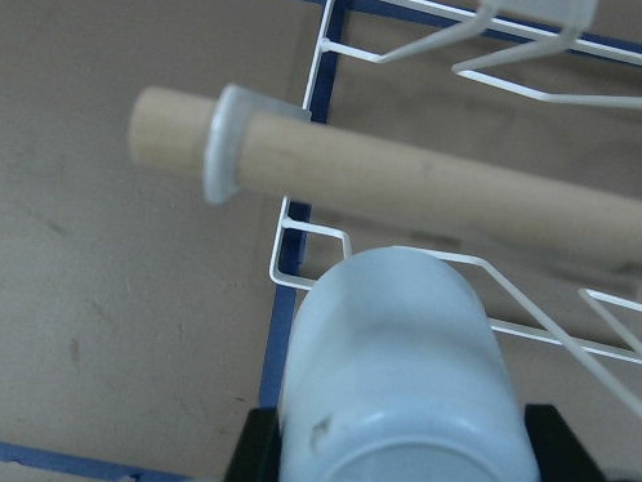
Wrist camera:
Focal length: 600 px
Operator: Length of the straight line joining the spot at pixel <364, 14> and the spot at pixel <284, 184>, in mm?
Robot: 184mm
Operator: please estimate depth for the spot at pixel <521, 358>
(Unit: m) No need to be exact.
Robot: Its depth is about 0.28m.
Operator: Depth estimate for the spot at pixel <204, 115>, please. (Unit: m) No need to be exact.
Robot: I'd say 0.10m.
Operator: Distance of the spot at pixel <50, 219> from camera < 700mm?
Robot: yes
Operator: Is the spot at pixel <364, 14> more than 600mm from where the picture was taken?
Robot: no
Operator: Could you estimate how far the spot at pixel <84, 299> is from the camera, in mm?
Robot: I'd estimate 287mm.
